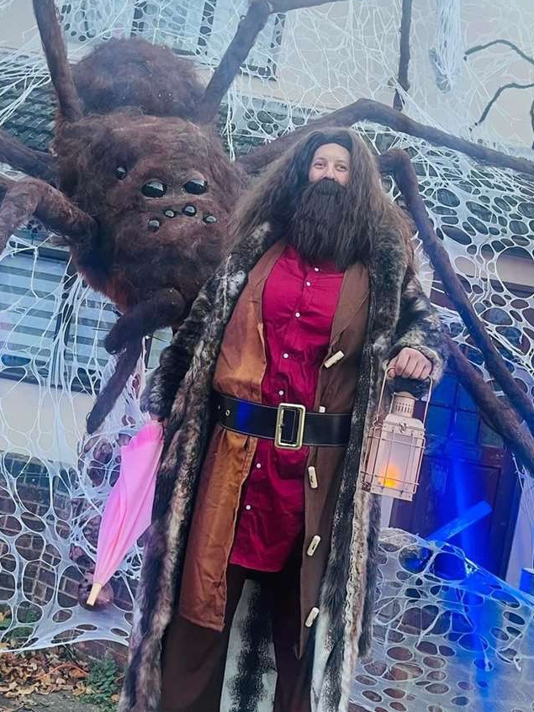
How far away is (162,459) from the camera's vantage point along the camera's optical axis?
2.46 metres

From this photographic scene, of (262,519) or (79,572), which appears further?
(79,572)

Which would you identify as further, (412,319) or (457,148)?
(457,148)

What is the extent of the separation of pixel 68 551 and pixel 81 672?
708 mm

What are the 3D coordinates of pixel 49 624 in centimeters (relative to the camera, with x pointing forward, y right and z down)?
(349, -88, 109)

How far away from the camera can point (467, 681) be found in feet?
10.1

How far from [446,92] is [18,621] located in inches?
110

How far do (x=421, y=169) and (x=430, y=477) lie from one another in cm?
221

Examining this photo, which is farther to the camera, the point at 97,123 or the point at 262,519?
the point at 97,123

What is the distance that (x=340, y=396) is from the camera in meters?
2.30

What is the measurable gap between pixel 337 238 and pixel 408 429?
0.57 meters

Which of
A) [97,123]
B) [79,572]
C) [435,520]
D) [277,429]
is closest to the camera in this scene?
[277,429]

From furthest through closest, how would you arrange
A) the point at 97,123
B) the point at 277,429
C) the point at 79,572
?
the point at 79,572, the point at 97,123, the point at 277,429

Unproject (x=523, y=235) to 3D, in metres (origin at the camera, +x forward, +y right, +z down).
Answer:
(3.36, 1.01, -0.47)

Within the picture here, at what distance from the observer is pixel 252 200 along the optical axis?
2531 millimetres

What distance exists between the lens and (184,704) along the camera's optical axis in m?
2.38

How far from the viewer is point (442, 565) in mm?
3298

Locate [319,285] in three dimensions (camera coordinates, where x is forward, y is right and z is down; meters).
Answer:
(2.36, 0.15, -0.19)

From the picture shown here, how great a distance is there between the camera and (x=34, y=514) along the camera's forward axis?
3.69 m

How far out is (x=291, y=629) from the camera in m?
2.36

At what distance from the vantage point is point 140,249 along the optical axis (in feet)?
9.78

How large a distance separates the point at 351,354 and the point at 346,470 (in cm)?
31

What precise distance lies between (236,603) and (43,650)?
6.28 ft
